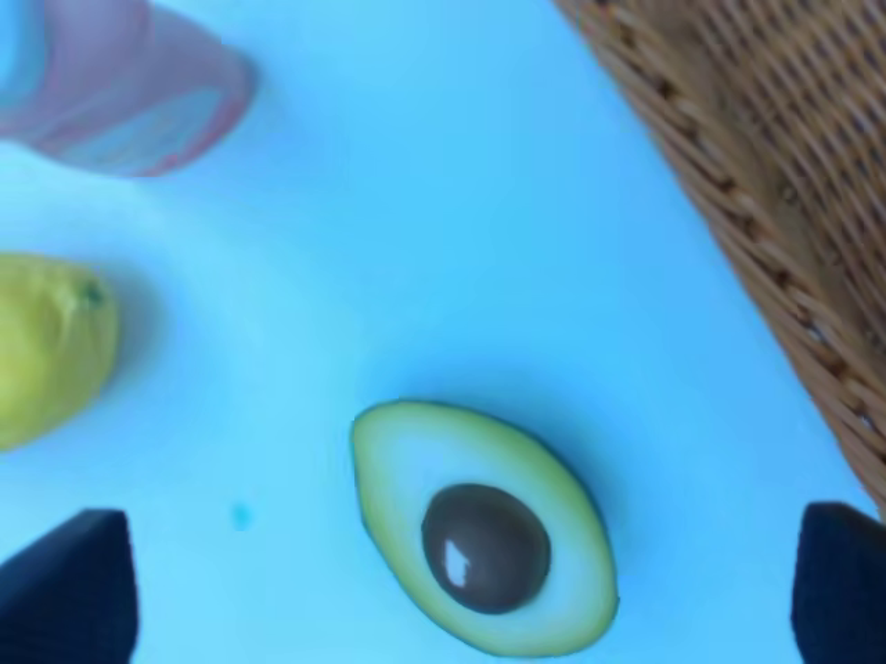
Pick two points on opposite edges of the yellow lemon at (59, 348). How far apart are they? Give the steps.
Physical size ≈ 4.8 cm
Opposite edges: (59, 260), (59, 425)
Apparent size = 425 - 260 = 165 px
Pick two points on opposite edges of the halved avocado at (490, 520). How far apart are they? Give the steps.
Physical size ≈ 6.2 cm
Opposite edges: (399, 579), (568, 471)
Apparent size = sqrt((568 - 399)^2 + (579 - 471)^2) = 201 px
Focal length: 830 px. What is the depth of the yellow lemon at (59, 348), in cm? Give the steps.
Distance from the camera = focal length * physical size / apparent size = 830 * 4.8 / 165 = 24.1 cm
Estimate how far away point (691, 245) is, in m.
0.265
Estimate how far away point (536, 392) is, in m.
0.271
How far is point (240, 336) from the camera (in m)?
0.273
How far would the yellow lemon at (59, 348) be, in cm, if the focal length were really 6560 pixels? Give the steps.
Distance from the camera = focal length * physical size / apparent size = 6560 * 4.8 / 165 = 190.8 cm
